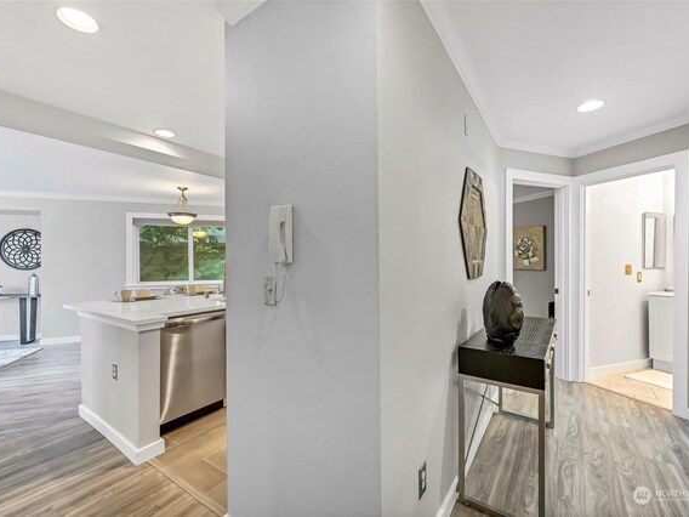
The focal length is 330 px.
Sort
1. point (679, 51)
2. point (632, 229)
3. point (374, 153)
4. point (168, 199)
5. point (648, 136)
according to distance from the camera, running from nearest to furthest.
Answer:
point (374, 153) < point (679, 51) < point (648, 136) < point (632, 229) < point (168, 199)

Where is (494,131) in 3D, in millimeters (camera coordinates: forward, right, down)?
(2830, 1247, -1059)

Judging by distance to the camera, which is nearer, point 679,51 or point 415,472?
point 415,472

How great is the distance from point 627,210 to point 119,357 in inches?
203

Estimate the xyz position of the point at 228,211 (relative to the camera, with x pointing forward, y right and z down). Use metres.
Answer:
(1.46, -0.51, -0.21)

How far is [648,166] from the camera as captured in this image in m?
2.96

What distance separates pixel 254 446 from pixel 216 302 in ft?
6.08

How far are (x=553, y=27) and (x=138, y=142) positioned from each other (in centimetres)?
302

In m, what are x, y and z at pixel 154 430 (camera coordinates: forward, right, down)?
(2.21, -1.28, 1.16)

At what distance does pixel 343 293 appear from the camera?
1133 millimetres

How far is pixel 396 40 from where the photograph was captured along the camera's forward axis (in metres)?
1.19

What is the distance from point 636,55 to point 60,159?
497 centimetres

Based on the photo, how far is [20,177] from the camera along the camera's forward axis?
4240 millimetres

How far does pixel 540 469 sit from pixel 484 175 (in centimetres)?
190

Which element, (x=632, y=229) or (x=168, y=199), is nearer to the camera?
(x=632, y=229)

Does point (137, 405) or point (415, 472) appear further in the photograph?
point (137, 405)

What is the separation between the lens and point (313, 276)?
1204 millimetres

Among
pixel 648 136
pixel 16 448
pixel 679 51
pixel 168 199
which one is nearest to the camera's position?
pixel 679 51

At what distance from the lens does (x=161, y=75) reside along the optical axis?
199cm

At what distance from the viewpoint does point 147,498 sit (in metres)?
1.81

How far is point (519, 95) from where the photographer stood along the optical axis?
229cm

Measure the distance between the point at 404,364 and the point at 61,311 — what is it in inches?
243

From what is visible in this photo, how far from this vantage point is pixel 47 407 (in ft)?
9.49
